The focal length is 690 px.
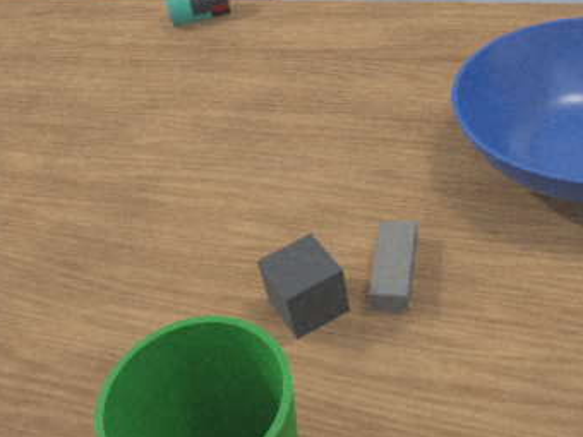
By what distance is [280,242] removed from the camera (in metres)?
0.395

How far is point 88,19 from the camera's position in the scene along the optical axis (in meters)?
0.644

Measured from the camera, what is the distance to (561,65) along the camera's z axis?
43.4 centimetres

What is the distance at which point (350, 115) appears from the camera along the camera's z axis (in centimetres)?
47.2

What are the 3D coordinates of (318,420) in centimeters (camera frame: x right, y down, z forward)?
(1.2, 9.2, 30.8)

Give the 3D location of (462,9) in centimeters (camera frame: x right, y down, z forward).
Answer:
(13.3, -16.2, 54.8)

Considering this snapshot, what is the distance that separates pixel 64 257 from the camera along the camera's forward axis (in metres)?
0.417

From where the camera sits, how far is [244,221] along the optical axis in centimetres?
41.3

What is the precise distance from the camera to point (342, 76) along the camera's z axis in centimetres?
50.8

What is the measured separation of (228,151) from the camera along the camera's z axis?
0.466 meters

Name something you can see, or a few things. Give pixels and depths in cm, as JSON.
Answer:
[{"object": "block", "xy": [393, 266], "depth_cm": 34.9}, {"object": "cube", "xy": [304, 285], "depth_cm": 32.7}, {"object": "cup", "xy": [203, 427], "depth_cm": 27.6}, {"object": "battery", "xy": [198, 4], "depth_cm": 58.8}]
